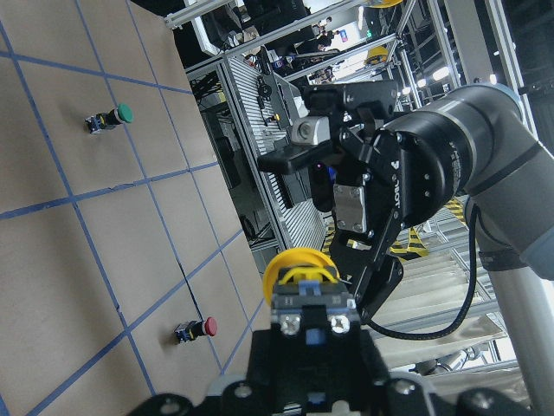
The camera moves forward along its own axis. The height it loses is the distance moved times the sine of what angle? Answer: 14°
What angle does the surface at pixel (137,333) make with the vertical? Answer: 90°
